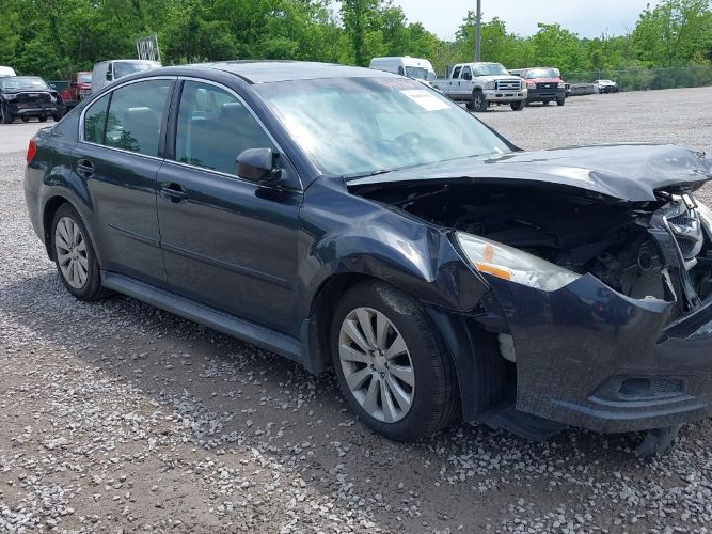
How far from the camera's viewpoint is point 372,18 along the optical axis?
40877 millimetres

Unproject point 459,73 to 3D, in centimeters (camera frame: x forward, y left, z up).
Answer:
(3147, -427, 798)

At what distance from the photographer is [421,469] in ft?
10.8

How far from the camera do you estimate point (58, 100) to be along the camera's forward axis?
3032 cm

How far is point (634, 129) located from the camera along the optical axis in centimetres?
1931

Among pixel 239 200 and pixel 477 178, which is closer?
pixel 477 178

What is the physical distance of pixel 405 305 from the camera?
3298 mm

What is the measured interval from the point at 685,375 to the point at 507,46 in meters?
64.9

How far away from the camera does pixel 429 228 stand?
10.8 feet

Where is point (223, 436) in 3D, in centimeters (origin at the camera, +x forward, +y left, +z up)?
(369, 63, -81)

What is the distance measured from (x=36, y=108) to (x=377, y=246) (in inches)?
1149

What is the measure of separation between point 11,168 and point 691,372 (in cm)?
1383

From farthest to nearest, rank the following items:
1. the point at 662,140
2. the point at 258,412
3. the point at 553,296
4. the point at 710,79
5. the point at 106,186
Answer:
the point at 710,79
the point at 662,140
the point at 106,186
the point at 258,412
the point at 553,296

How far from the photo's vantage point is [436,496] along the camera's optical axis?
3110 millimetres

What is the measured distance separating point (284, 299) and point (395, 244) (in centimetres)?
83

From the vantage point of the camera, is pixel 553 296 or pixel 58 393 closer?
pixel 553 296

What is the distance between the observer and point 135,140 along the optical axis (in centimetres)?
498

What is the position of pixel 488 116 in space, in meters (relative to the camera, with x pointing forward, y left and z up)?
(27.57, -4.79, 5.42)

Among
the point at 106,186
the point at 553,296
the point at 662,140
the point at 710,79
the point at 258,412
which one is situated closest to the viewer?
the point at 553,296

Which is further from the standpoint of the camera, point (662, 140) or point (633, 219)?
point (662, 140)

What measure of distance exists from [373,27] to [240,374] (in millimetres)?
39271

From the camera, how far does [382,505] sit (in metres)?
3.06

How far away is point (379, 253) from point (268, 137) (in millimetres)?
1103
